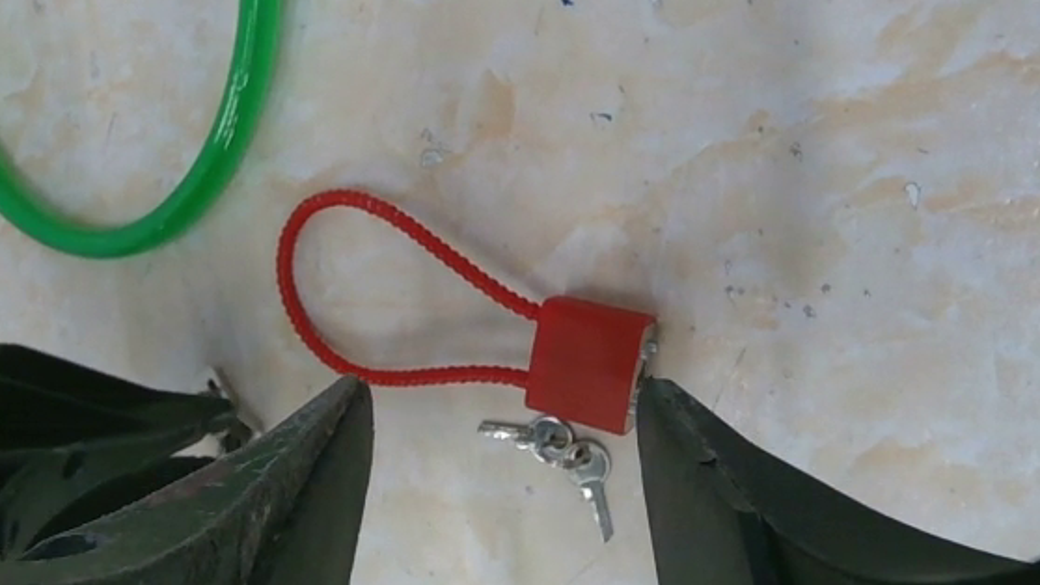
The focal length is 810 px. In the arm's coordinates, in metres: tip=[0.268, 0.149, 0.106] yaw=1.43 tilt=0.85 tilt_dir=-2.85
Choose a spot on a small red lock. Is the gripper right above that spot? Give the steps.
Small red lock: pixel (591, 336)
Going straight down, the gripper lands at: (638, 326)
Offset right in the picture ≈ -0.013 m
Offset up in the picture ≈ -0.004 m
Picture right, in the arm's axes = (cos(yaw), sin(yaw)) = (cos(1.43), sin(1.43)) = (0.140, 0.990)
Picture up, in the arm's axes = (-sin(yaw), cos(yaw)) = (-0.990, 0.140)
Move = offset right * picture right + offset up * picture up = -0.013 * (0.140, 0.990) + (-0.004) * (-0.990, 0.140) = (0.002, -0.013) m
New position = tip + move = (0.268, 0.149) + (0.002, -0.013) = (0.270, 0.136) m
Length of the move = sqrt(0.002^2 + (-0.013)^2) = 0.013 m
Lined up (within 0.02 m)? 0.013 < 0.02, so yes
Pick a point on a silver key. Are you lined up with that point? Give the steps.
Silver key: pixel (586, 462)
Going straight down, the gripper lands at: (638, 326)
Offset right in the picture ≈ -0.021 m
Offset up in the picture ≈ -0.047 m
Picture right, in the arm's axes = (cos(yaw), sin(yaw)) = (cos(1.43), sin(1.43)) = (0.140, 0.990)
Picture up, in the arm's axes = (-sin(yaw), cos(yaw)) = (-0.990, 0.140)
Move = offset right * picture right + offset up * picture up = -0.021 * (0.140, 0.990) + (-0.047) * (-0.990, 0.140) = (0.044, -0.027) m
New position = tip + move = (0.268, 0.149) + (0.044, -0.027) = (0.312, 0.122) m
Length of the move = sqrt(0.044^2 + (-0.027)^2) = 0.052 m
Lined up (within 0.02 m)? 0.052 >= 0.02, so no
